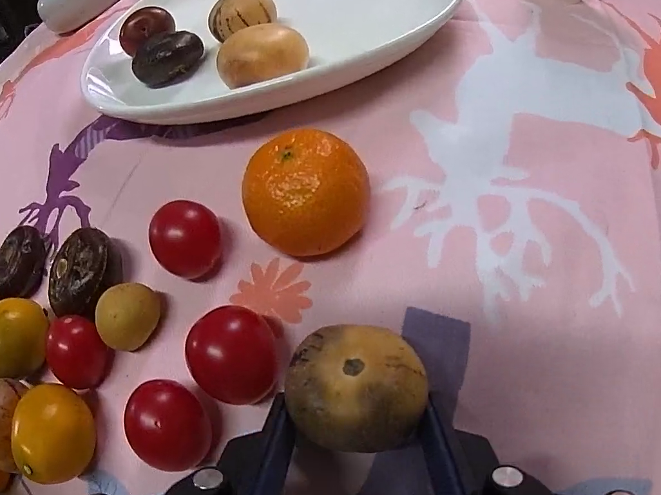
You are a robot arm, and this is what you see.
If the gripper ignored the item closer to the image's bottom edge, which of the tan round fruit at (355, 381) or the orange at (305, 180) would it pick? the orange
If this photo were turned upside down, which would then appear lower in it: the orange at (305, 180) or the tan round fruit at (355, 381)? the orange
